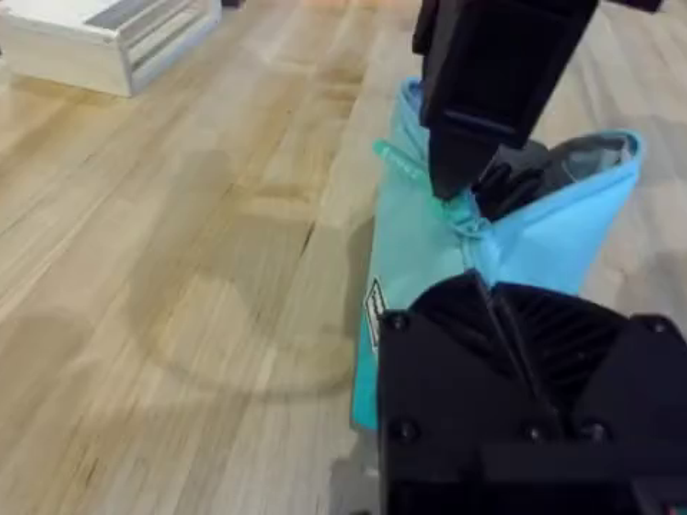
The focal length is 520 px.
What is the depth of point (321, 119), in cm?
47.3
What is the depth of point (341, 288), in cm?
31.8
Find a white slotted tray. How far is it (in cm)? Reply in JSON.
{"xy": [100, 36], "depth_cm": 40.9}
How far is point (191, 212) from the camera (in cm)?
35.4
